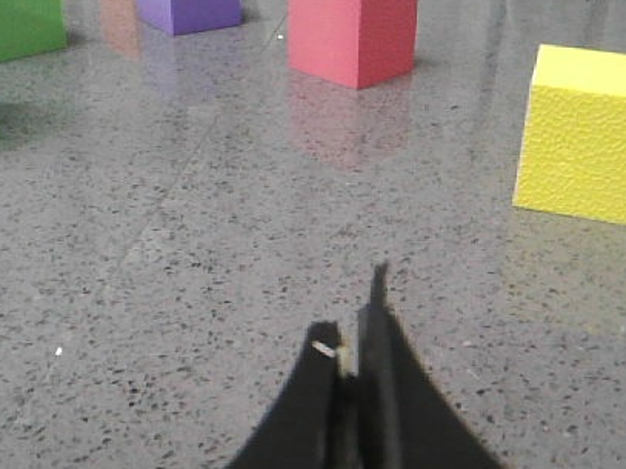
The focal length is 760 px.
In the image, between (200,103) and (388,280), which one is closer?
(388,280)

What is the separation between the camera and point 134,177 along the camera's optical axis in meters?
0.362

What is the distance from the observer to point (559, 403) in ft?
0.771

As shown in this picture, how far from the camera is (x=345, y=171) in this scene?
372 millimetres

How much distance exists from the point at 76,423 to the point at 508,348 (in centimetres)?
13.8

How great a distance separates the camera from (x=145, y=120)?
1.383ft

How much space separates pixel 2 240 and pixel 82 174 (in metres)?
0.063

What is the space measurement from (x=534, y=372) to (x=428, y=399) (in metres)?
0.169

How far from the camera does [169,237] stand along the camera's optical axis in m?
0.316

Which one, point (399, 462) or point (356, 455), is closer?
point (399, 462)

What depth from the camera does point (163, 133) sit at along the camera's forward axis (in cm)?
40.7

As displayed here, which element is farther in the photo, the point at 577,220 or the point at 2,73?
the point at 2,73

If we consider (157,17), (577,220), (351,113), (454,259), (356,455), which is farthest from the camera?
(157,17)

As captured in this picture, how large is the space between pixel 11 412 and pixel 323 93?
29.0 centimetres

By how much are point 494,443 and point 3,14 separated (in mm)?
421

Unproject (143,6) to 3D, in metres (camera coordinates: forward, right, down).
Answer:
(0.593, -0.134, -0.180)

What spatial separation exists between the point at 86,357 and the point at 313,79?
0.935 feet

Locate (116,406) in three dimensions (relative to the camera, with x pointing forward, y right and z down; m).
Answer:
(0.233, -0.058, 0.050)

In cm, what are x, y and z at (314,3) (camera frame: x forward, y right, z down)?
(47.0, 0.1, -14.6)

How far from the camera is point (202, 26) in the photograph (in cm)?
57.5

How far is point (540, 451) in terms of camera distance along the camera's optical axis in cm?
21.9

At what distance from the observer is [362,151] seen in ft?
1.288

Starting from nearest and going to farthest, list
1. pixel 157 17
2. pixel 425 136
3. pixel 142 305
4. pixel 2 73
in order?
pixel 142 305 < pixel 425 136 < pixel 2 73 < pixel 157 17
